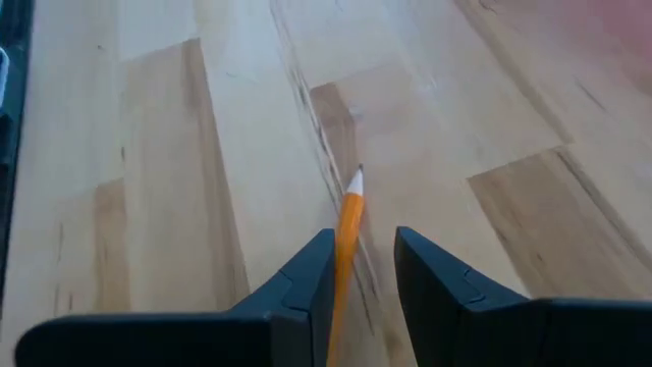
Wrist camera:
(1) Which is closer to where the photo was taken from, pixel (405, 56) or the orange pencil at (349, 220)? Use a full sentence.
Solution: Between pixel (405, 56) and the orange pencil at (349, 220), the lens is nearest to the orange pencil at (349, 220).
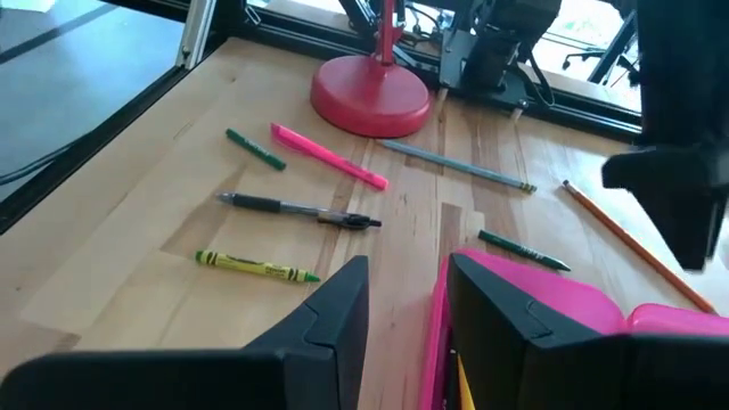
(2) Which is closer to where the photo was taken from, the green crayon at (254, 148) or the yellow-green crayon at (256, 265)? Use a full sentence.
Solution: Between the green crayon at (254, 148) and the yellow-green crayon at (256, 265), the lens is nearest to the yellow-green crayon.
